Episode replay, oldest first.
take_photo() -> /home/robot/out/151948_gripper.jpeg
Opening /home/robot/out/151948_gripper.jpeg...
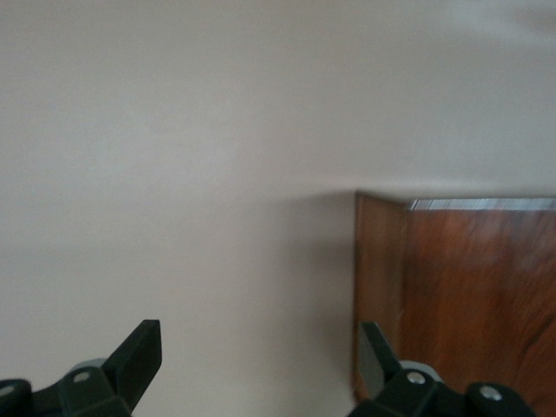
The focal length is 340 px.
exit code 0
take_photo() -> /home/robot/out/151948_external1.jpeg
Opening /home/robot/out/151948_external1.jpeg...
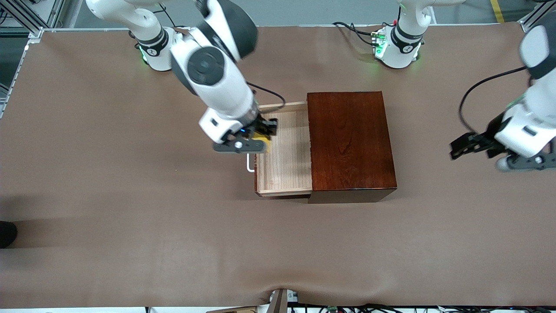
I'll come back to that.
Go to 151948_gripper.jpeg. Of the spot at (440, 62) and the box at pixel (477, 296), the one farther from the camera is the spot at (440, 62).
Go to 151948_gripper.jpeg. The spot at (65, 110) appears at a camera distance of 52.3 cm.
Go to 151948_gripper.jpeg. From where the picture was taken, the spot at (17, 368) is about 56.9 cm away.
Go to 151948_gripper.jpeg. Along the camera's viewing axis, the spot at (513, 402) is 9.3 cm out.
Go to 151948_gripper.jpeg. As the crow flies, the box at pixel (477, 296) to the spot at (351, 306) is 24.8 cm.
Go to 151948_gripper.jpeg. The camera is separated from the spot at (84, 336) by 56.4 cm.
